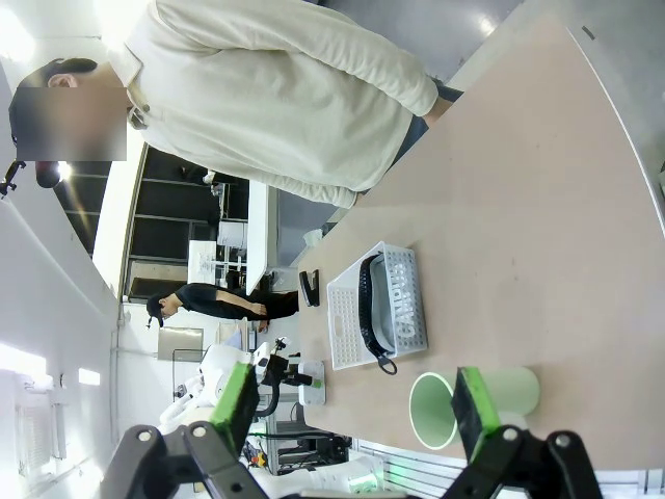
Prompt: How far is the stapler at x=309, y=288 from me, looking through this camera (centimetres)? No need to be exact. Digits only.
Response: 121

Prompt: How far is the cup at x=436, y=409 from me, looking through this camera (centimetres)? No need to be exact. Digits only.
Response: 42

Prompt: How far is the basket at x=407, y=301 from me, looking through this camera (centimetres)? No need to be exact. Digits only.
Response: 66

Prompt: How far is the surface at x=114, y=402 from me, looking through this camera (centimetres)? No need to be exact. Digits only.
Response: 460

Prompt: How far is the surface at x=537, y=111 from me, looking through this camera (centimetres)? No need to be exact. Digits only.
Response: 44

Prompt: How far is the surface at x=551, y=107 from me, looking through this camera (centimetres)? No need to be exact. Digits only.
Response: 41

